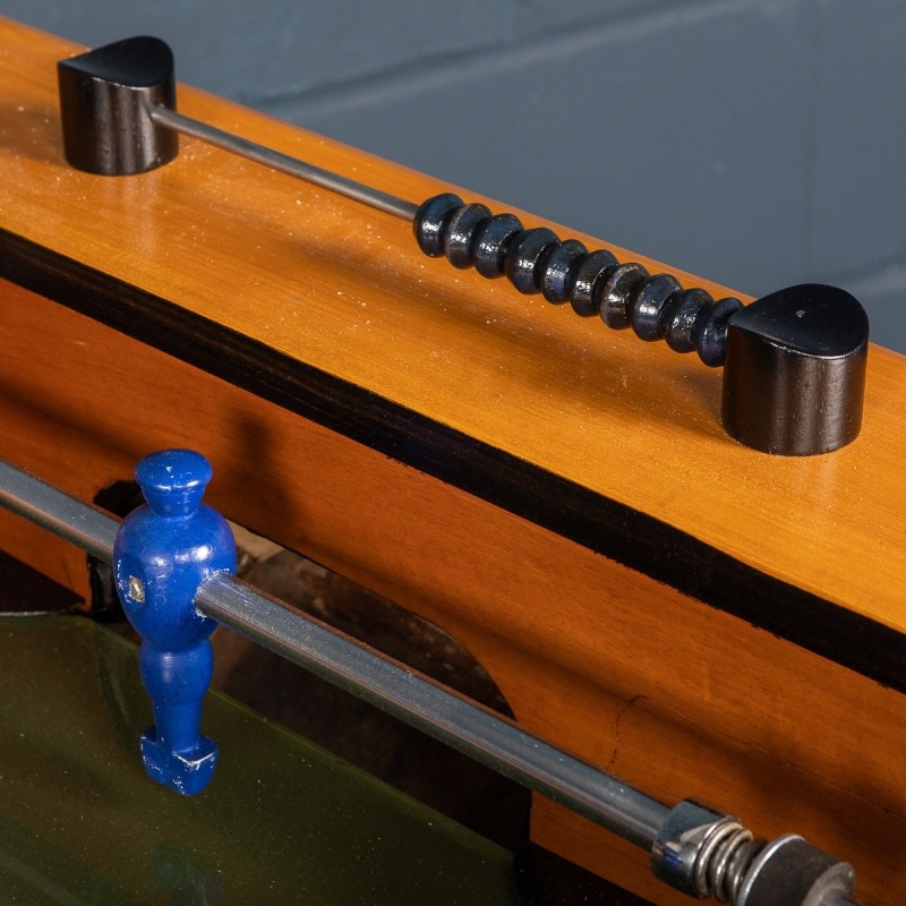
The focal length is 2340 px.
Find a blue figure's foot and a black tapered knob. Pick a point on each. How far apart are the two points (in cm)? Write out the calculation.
Blue figure's foot: pixel (179, 763), depth ≈ 78.6 cm
Black tapered knob: pixel (796, 372), depth ≈ 72.6 cm
Offset in the image plane ≈ 23.7 cm
Depth offset = 78.6 - 72.6 = 6.0 cm
Total distance = √(offset in the image plane² + depth offset²) = √(23.7² + 6.0²) = 24.4 cm
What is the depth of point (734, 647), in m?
0.712
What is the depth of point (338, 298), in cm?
83.9
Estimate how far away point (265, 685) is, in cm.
92.2
